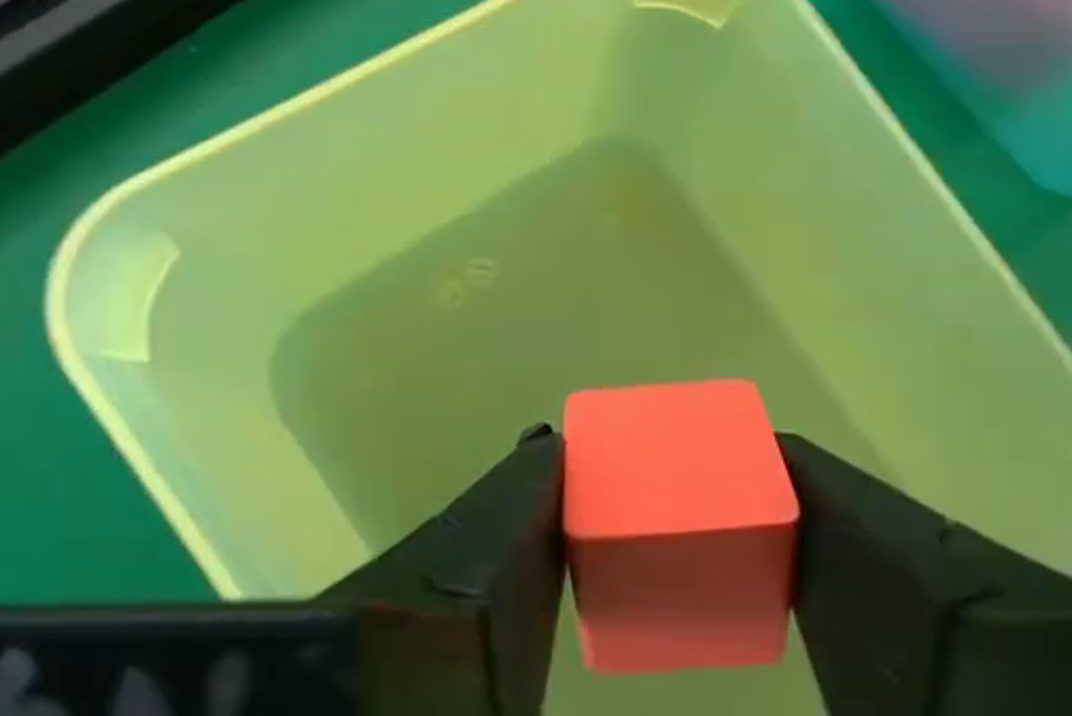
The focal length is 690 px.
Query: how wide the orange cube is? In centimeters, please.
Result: About 2.8 centimetres.
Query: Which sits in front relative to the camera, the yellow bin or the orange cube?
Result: The orange cube.
